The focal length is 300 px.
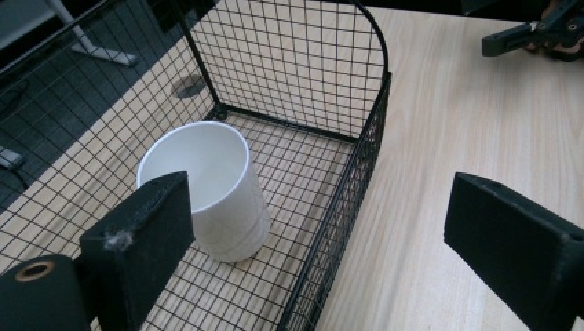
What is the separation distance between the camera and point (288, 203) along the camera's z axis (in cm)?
28.7

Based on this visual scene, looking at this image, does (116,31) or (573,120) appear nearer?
(573,120)

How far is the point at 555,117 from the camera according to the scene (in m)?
0.309

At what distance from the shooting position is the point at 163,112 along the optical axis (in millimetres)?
391

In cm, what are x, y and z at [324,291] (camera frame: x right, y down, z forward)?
(2.6, 9.7, 22.7)

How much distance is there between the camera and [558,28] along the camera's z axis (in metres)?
0.275

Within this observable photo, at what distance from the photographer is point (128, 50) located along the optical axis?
5.847 feet

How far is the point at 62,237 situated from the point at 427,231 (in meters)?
0.329

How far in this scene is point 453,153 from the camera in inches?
11.73

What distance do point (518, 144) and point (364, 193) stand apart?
6.62 inches

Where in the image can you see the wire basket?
(358, 181)

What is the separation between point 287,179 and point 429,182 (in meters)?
0.137

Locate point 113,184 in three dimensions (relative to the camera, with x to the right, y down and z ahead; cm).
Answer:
(-19.8, 2.1, 33.2)

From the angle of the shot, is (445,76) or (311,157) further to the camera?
(445,76)

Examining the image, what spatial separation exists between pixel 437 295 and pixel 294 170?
166mm

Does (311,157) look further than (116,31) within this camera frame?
No

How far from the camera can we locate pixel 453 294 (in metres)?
0.225

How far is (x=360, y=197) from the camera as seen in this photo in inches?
10.22
